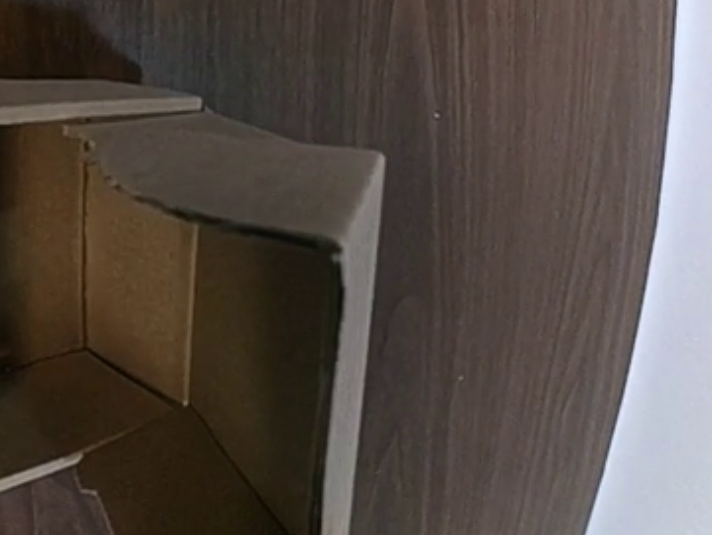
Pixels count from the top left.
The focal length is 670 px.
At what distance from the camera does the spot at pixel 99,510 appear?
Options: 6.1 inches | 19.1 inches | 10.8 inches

10.8 inches

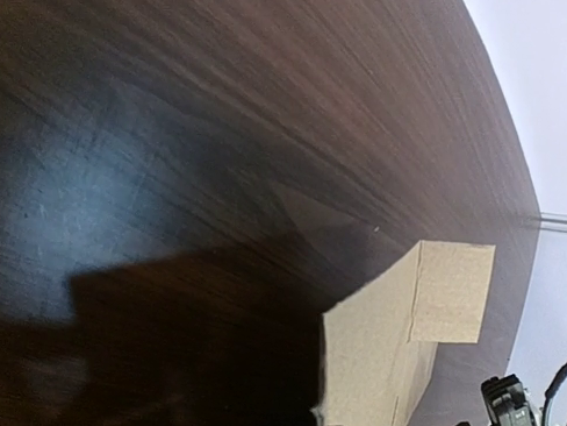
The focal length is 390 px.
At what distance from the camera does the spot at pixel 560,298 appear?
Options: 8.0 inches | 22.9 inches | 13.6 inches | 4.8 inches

22.9 inches

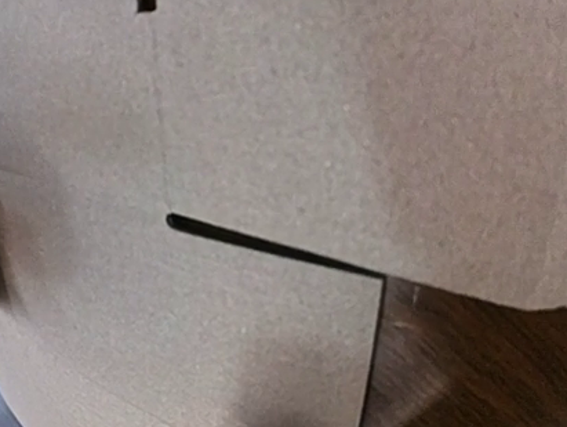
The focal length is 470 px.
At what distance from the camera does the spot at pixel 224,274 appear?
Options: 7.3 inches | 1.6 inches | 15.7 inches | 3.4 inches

3.4 inches

